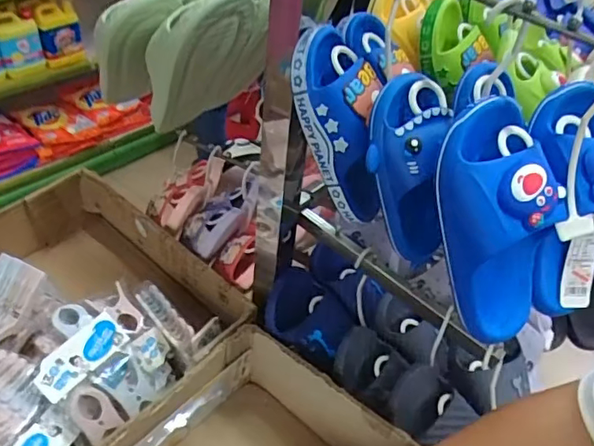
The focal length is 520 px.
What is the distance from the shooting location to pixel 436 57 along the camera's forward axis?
1.846ft

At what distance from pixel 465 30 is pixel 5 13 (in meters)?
1.91

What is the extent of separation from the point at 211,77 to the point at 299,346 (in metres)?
0.40

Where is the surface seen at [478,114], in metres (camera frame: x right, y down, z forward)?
(0.147, -0.088, 0.424)

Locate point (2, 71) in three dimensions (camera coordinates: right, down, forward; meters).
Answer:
(-1.106, -0.570, 1.966)

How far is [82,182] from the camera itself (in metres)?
0.93

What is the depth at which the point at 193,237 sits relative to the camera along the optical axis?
847mm

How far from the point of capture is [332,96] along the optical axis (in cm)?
46.6

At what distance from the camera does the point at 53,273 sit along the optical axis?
920 millimetres

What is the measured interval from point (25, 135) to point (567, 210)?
221.4 centimetres

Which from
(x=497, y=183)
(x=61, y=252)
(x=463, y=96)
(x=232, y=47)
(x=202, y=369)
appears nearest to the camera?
(x=497, y=183)

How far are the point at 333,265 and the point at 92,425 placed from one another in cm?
37.1

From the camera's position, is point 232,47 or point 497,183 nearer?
point 497,183

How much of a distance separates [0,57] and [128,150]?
633 mm

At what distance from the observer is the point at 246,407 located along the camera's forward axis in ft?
2.45

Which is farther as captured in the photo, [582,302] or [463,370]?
[463,370]

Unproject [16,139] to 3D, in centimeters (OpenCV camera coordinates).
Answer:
(-113.8, -33.8, 212.4)

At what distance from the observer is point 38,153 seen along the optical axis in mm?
2148

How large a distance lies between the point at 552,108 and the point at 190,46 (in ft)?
1.36

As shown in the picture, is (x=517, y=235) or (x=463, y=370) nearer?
(x=517, y=235)

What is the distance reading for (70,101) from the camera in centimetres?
234.9

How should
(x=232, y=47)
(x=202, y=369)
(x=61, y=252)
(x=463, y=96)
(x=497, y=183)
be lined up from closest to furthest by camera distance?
(x=497, y=183), (x=463, y=96), (x=202, y=369), (x=232, y=47), (x=61, y=252)

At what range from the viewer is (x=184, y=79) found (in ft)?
2.32
